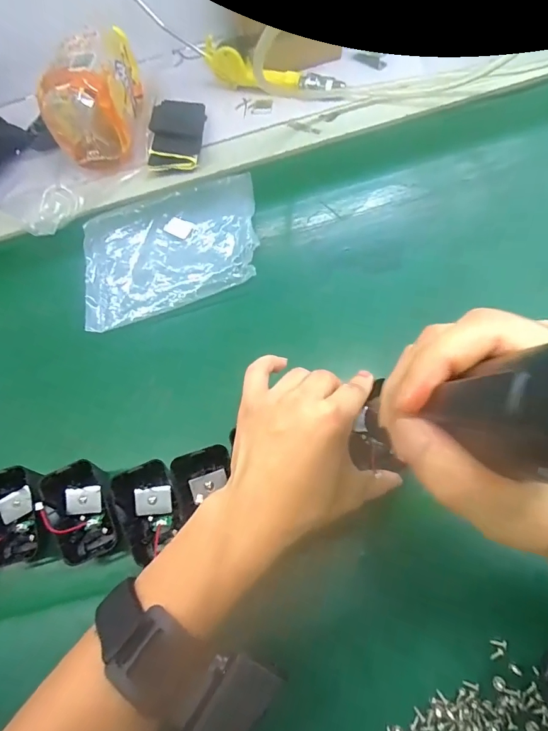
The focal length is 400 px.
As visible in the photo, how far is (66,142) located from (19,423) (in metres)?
0.478

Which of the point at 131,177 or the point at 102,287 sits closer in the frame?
the point at 102,287

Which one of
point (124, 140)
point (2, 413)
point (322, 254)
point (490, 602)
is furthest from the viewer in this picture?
point (2, 413)

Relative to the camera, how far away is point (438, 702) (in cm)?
24.2

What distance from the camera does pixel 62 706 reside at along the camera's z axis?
201 mm

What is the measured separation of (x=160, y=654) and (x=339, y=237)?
1.196 feet

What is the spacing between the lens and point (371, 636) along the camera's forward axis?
10.38 inches

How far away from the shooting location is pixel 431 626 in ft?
0.853

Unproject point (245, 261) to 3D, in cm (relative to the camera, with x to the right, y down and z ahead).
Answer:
(-2.9, -10.3, 40.2)

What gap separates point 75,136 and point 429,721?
2.067 ft

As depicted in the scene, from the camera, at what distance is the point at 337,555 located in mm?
283

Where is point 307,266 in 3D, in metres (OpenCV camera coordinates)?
(0.034, -0.100, 0.407)

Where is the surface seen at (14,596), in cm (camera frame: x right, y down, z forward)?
(-21.4, 19.0, 33.2)

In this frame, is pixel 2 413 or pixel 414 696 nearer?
pixel 414 696

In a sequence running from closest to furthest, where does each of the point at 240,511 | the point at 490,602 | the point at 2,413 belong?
the point at 240,511, the point at 490,602, the point at 2,413

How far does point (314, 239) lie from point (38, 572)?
0.388 meters

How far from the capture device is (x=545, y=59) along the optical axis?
0.443 m

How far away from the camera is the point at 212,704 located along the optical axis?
7.86 inches

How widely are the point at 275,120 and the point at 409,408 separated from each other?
1.554ft

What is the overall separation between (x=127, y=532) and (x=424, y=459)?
9.97 inches

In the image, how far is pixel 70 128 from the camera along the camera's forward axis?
18.47 inches

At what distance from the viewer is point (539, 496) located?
0.134 meters
